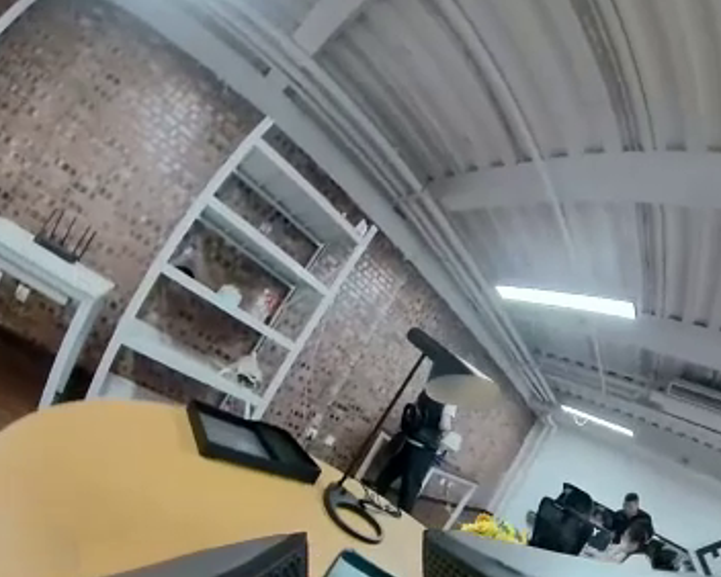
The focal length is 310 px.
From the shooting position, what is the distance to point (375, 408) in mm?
3169

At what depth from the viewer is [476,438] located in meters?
4.195

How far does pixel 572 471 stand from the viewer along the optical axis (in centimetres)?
362.4

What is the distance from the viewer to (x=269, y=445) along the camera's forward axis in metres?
0.697

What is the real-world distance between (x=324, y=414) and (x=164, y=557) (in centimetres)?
278.7

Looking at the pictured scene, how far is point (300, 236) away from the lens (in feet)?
8.615

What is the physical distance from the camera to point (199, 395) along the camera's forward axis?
2.181 metres

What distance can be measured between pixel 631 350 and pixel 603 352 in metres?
0.410

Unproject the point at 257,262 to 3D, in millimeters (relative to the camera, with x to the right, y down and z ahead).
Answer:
(-811, -219, 2447)

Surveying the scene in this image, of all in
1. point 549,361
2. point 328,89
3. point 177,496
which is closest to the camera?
point 177,496

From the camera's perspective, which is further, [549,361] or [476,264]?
[549,361]

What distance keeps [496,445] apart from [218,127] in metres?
5.628

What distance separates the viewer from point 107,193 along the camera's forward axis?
1.866 metres

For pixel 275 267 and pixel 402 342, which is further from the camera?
pixel 402 342

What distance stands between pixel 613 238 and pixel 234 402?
333.3 centimetres

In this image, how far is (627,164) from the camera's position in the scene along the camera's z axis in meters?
1.520

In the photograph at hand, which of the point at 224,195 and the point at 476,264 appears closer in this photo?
the point at 224,195

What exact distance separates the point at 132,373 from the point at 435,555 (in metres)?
2.536

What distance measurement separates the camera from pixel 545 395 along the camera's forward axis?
14.852ft

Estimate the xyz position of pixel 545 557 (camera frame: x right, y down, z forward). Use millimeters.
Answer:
(54, 74, 58)

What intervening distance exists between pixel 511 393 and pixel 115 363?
5.187 meters

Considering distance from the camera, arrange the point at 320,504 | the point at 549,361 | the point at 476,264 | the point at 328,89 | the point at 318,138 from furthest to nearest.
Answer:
the point at 549,361, the point at 476,264, the point at 318,138, the point at 328,89, the point at 320,504

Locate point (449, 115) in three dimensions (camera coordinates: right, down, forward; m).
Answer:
(0.649, -1.337, 2.283)
